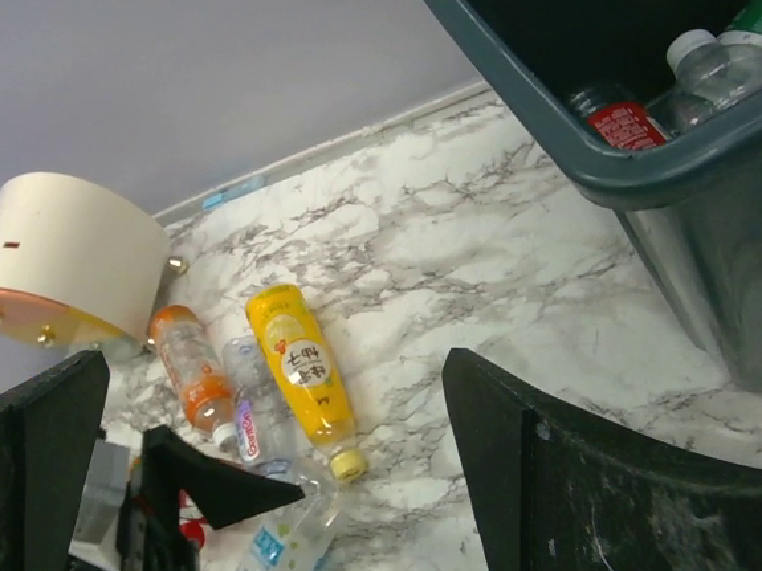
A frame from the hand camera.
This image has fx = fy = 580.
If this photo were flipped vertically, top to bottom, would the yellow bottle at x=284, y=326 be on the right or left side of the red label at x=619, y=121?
left

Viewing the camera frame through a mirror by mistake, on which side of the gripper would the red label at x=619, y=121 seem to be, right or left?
left

